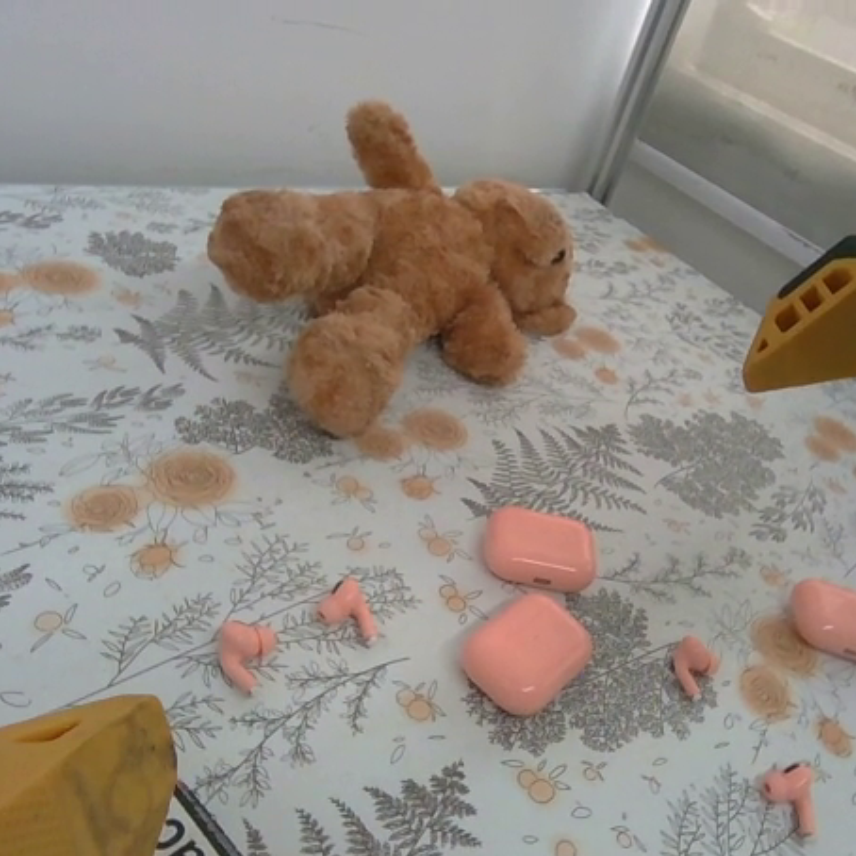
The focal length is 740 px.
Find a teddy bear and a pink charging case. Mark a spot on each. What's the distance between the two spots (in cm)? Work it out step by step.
Teddy bear: at (400, 263), depth ≈ 47.6 cm
Pink charging case: at (530, 547), depth ≈ 37.7 cm
Offset in the image plane ≈ 18.8 cm
Depth offset = 47.6 - 37.7 = 9.9 cm
Straight-line distance = sqrt(offset in the image plane^2 + depth offset^2) = sqrt(18.8^2 + 9.9^2) = 21.2 cm
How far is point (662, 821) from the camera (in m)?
0.306
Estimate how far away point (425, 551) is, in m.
0.380
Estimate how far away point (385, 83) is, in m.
0.733
